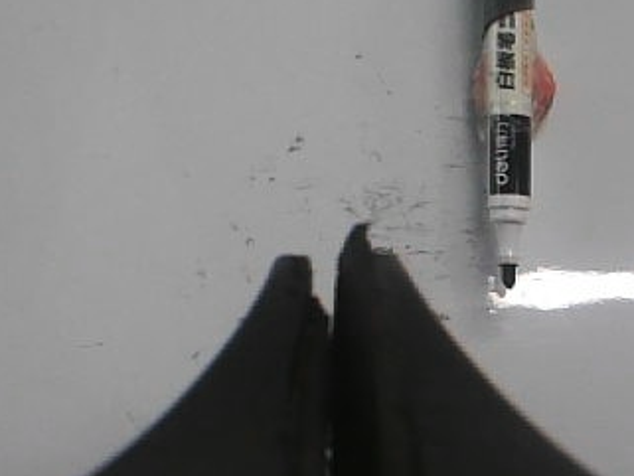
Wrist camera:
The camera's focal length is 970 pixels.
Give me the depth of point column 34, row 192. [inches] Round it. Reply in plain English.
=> 15 inches from the camera.
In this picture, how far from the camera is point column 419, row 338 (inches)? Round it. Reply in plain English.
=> I'd say 4 inches.
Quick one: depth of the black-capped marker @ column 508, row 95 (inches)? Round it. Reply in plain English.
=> Around 13 inches.
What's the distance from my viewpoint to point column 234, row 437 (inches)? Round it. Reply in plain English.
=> The camera is 3 inches from point column 234, row 437.
